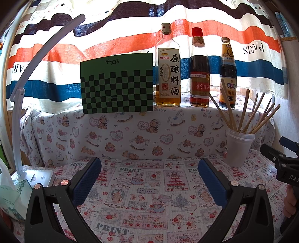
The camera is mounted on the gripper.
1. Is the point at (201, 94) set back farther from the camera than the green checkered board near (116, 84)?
yes
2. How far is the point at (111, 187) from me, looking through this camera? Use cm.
Approximately 20.9 cm.
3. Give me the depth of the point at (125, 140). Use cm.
Roughly 30.0 cm from the viewpoint.
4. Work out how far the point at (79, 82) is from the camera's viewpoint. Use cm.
Its depth is about 28.8 cm.
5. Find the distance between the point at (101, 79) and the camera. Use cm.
Approximately 22.6 cm.
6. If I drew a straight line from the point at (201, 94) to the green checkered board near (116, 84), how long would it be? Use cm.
They're about 22.7 cm apart.
